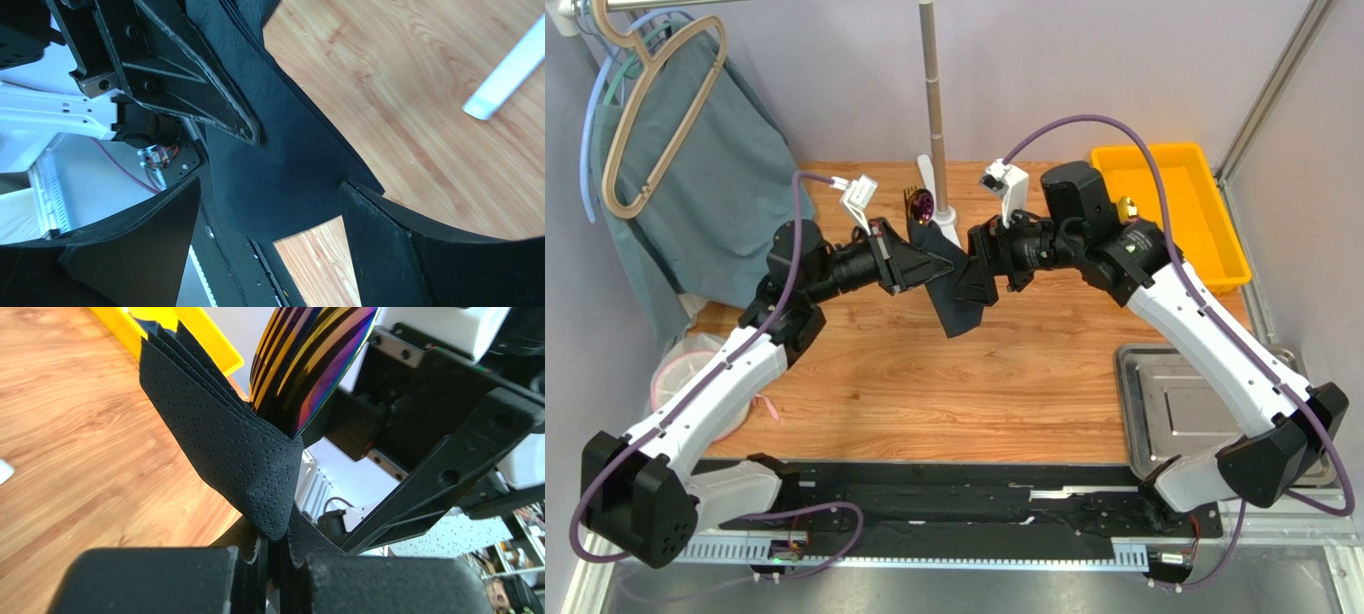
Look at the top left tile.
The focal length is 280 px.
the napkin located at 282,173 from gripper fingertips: 11 mm
